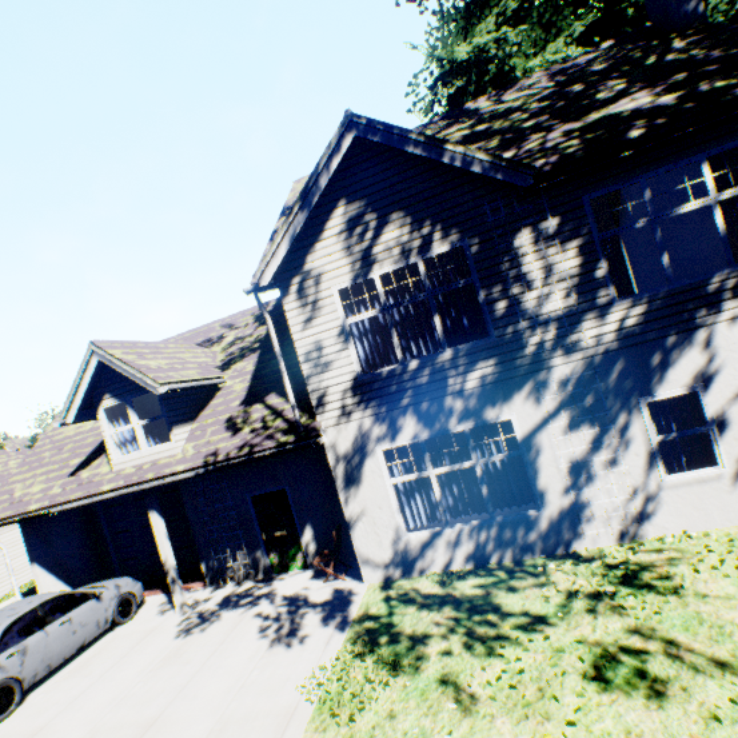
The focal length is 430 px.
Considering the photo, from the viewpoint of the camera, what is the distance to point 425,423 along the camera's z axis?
8.75 m

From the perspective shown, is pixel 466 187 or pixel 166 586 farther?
pixel 166 586

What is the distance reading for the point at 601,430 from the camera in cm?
799

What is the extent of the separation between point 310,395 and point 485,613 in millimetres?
5248

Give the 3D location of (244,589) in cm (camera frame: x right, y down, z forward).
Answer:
(-318, 562, 1073)

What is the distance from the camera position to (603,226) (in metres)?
8.18

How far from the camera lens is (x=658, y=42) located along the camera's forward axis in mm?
10626

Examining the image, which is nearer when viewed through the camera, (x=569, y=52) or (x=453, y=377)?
(x=453, y=377)

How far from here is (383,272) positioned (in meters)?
8.80

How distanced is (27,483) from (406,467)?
11100mm

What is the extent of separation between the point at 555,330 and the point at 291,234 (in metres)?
5.48

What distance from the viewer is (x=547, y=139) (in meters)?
8.79

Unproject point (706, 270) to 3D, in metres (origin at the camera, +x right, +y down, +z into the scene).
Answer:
(9.11, -2.67, 11.76)

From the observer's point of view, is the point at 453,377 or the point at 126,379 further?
the point at 126,379

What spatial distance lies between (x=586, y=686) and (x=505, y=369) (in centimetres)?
501

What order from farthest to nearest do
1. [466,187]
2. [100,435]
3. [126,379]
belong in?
[100,435] → [126,379] → [466,187]

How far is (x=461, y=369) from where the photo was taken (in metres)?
8.53

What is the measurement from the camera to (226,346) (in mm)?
13690

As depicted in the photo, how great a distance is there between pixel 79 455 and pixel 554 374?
12.7 metres

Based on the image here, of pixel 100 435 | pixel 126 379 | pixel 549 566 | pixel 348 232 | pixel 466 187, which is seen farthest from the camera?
pixel 100 435

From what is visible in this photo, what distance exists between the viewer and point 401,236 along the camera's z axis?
8.69 m

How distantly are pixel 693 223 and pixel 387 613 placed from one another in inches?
494

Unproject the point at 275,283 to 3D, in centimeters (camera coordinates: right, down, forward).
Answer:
(-200, -182, 913)
